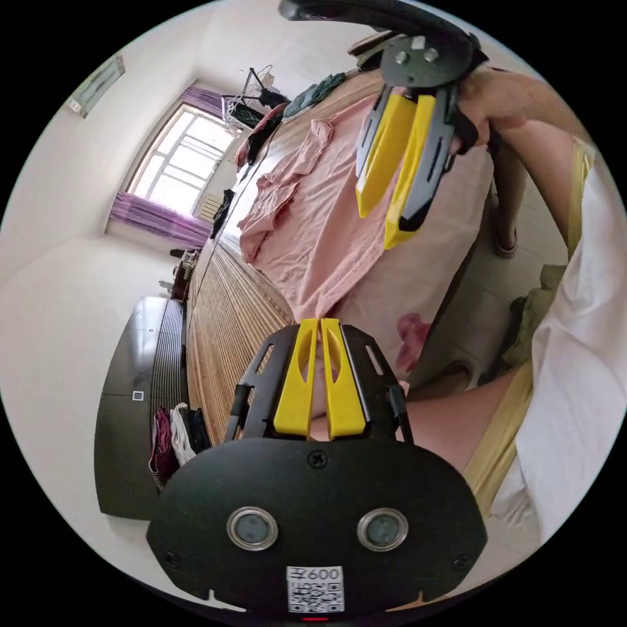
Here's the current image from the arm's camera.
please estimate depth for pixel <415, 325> 27.2 centimetres
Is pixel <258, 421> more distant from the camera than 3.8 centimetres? yep
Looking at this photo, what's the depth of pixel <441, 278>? 24.9 centimetres
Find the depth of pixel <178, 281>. 224.7 centimetres
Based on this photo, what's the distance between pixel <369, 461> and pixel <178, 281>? 309.0 centimetres
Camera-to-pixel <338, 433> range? 6.1 centimetres
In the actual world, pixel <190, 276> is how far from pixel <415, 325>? 281.7 centimetres
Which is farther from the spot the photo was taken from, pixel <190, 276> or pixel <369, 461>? pixel <190, 276>
